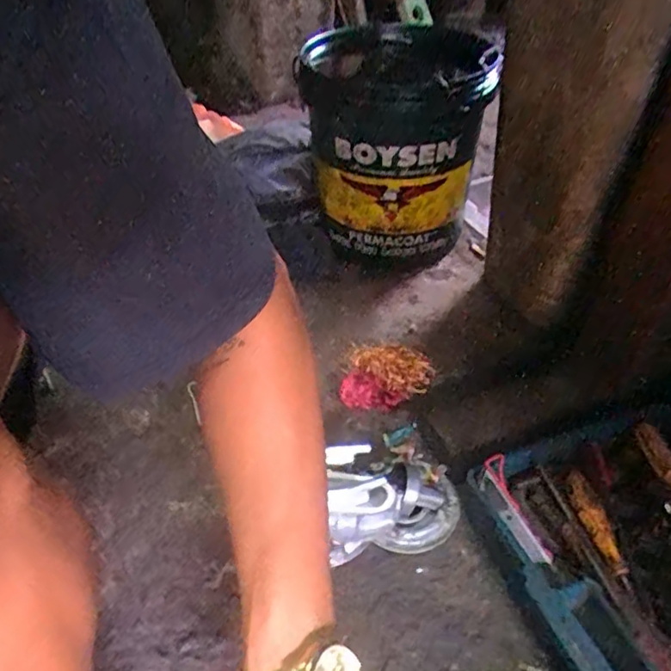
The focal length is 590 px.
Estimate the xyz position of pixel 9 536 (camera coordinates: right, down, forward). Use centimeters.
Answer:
(-11.9, 7.3, 21.6)

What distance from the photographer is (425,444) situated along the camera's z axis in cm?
72.8

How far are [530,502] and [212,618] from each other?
0.348m

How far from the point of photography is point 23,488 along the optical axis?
222mm

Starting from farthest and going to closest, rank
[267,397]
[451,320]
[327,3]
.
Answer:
[327,3] > [451,320] > [267,397]

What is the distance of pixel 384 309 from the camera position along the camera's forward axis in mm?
915

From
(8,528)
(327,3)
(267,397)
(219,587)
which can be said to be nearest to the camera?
(8,528)

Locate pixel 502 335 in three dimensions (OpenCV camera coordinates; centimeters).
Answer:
(25.3, -0.1, 89.3)

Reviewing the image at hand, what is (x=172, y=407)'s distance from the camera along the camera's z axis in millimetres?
802

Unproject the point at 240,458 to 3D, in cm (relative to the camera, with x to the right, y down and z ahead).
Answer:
(-5.8, 7.5, 36.0)

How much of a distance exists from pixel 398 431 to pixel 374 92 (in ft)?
1.717

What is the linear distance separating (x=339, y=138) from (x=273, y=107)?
2.155 ft

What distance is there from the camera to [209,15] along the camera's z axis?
4.811 feet

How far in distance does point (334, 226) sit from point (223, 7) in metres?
0.789

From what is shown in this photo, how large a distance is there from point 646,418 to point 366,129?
0.577 metres

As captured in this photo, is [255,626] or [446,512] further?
[446,512]

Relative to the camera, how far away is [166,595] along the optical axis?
61.2cm

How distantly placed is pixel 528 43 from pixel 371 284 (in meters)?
0.459

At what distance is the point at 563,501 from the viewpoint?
0.623 meters

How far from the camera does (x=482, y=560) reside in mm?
626

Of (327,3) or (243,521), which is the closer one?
(243,521)

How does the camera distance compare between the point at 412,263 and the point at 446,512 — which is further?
the point at 412,263

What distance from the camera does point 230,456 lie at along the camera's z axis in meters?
0.364
